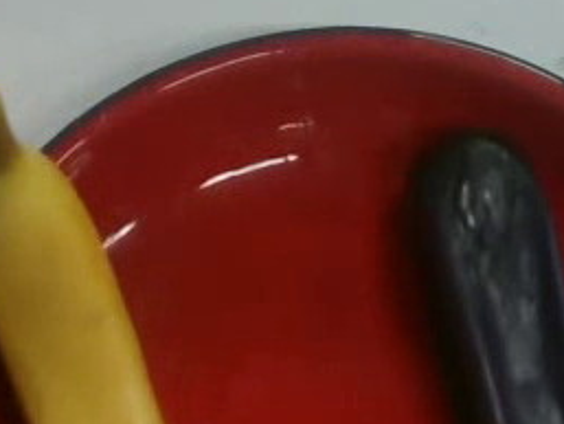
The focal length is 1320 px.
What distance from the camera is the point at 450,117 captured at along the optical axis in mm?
414

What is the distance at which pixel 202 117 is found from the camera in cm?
40.6

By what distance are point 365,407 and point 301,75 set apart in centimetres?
10.3

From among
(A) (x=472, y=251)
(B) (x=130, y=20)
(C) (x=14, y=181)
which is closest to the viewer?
(C) (x=14, y=181)

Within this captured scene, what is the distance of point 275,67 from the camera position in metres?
0.407

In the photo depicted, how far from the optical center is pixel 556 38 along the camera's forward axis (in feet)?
1.461

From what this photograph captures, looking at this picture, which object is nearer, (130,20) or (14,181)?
(14,181)

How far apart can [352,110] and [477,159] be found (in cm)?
4.5

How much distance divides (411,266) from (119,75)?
4.53 inches

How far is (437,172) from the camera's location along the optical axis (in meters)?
0.398

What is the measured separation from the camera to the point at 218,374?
39.5 cm

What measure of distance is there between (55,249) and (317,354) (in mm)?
89

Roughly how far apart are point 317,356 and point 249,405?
0.083ft

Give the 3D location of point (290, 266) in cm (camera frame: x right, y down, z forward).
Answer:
(0.3, 1.7, 40.9)

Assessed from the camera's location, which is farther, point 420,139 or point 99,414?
point 420,139

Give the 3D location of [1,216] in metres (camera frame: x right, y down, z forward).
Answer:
(-0.071, 0.001, 0.346)

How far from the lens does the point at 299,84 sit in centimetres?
41.1

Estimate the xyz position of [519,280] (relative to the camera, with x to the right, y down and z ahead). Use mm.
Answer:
(68, 19, 378)

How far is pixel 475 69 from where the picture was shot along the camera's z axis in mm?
407

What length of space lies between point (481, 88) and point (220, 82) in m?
0.080

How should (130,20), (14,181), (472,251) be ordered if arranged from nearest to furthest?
(14,181), (472,251), (130,20)

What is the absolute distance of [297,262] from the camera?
41.0 cm
